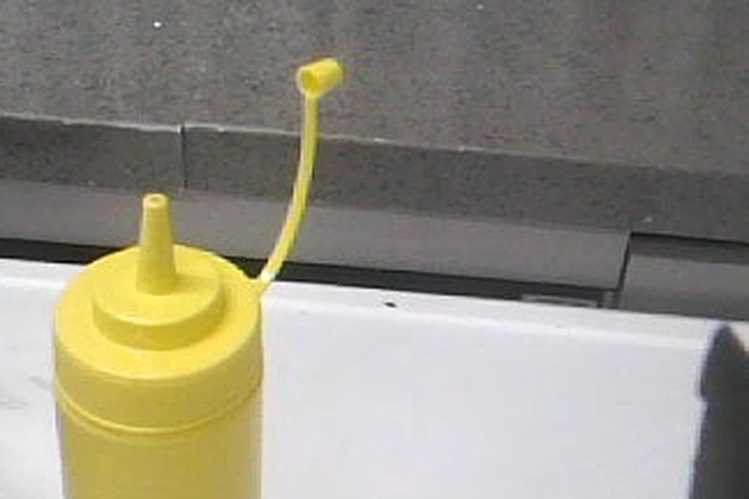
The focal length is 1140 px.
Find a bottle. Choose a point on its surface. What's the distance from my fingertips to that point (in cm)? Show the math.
Where the fingertips would meet: at (323, 466), depth ≈ 11.7 cm
Bottle: at (158, 354), depth ≈ 31.2 cm
Forward = object depth - fingertip depth = 31.2 - 11.7 = 19.5 cm
Right of the fingertips ≈ -4.0 cm
Down from the fingertips ≈ 2.3 cm
Straight-line distance = √(forward² + right² + down²) = √(19.5² + (-4.0)² + 2.3²) = 20.0 cm
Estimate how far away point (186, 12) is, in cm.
66.8
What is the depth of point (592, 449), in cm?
50.8
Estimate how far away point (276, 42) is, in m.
0.639
